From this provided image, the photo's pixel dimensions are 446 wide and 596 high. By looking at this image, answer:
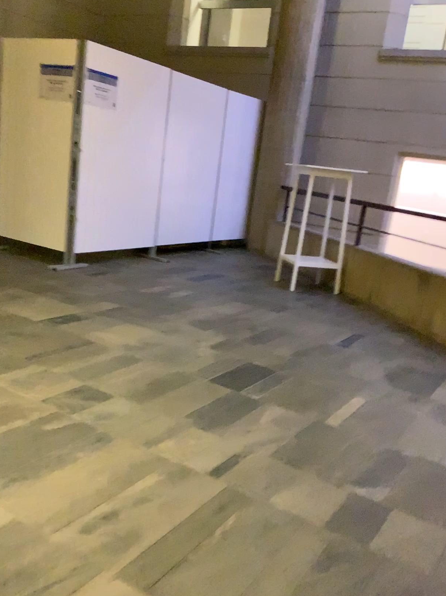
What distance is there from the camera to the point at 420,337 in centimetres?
451

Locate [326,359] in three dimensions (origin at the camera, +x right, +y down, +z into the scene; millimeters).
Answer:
(647, 386, 3652)

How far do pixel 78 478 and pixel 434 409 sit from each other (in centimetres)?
194

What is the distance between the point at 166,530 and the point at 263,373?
1578 mm

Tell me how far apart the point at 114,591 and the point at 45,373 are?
4.99 ft

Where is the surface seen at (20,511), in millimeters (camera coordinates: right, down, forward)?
(-618, 652, 1775)

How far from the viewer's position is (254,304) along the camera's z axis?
15.8 feet

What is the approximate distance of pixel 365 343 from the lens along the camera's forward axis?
412 centimetres

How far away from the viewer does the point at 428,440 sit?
270 cm

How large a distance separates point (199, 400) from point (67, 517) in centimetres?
108

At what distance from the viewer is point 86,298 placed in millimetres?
4321

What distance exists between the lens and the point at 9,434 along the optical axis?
2.24 metres

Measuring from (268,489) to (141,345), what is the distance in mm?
1565

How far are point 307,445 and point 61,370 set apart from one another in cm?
127

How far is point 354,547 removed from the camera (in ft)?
5.99

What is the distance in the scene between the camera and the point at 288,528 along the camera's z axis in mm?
1874

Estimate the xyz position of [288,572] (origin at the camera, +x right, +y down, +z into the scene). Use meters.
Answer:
(0.19, 0.78, 1.66)

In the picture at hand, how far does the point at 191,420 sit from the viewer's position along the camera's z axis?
2.56 metres
